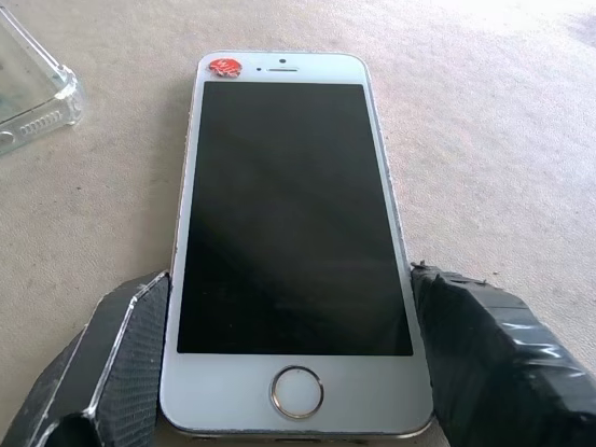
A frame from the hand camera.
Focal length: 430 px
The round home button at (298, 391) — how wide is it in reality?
1.0cm or so.
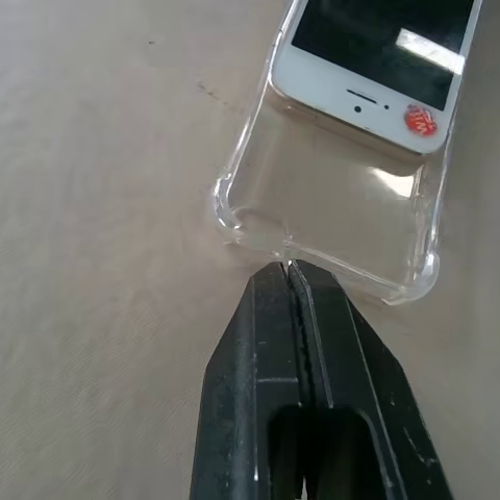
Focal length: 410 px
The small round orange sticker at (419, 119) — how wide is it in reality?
1.0cm or so.
